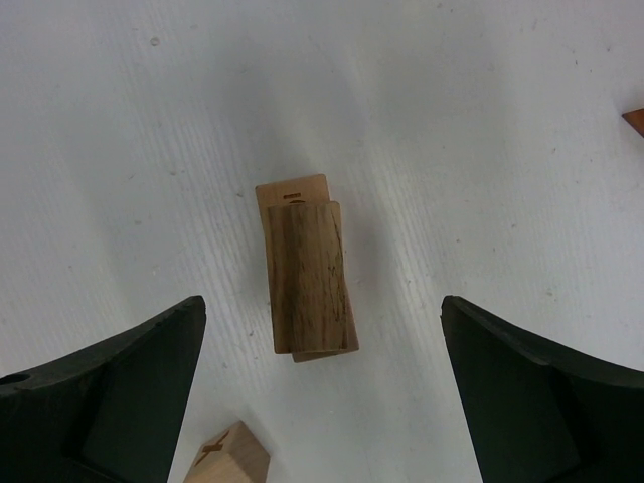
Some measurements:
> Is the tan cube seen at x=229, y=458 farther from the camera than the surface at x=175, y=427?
Yes.
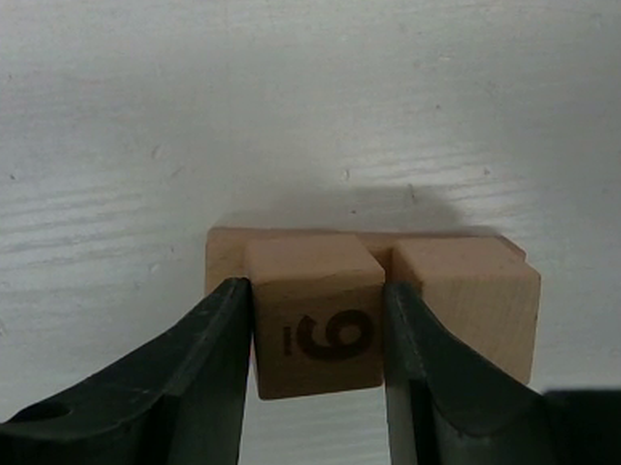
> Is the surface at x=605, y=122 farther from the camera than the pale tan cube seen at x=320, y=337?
Yes.
